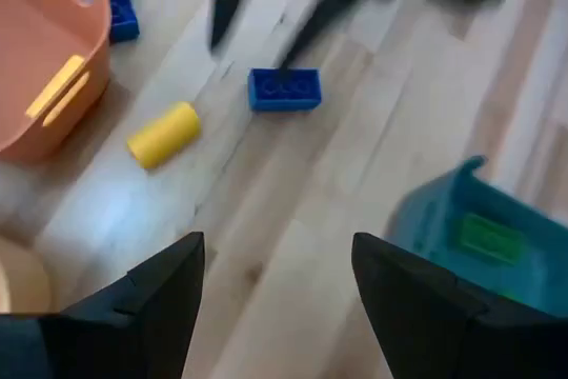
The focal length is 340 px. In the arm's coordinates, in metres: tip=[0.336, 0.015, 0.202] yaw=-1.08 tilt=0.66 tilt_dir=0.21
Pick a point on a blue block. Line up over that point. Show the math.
Blue block: at (284, 90)
Going straight down, the gripper lands at: (213, 276)
Gap right in the image: about 0.057 m
Gap up in the image: about 0.166 m
Image right, in the arm's axes = (cos(yaw), sin(yaw)) = (cos(-1.08), sin(-1.08)) = (0.471, -0.882)
Image up, in the arm's axes = (-sin(yaw), cos(yaw)) = (0.882, 0.471)
Move = gap right * image right + gap up * image up = 0.057 * (0.471, -0.882) + 0.166 * (0.882, 0.471) = (0.173, 0.028) m
New position = tip + move = (0.336, 0.015) + (0.173, 0.028) = (0.509, 0.043) m
Length of the move = sqrt(0.173^2 + 0.028^2) = 0.175 m
Already lined up (within 0.02 m)? 0.175 >= 0.02, so no
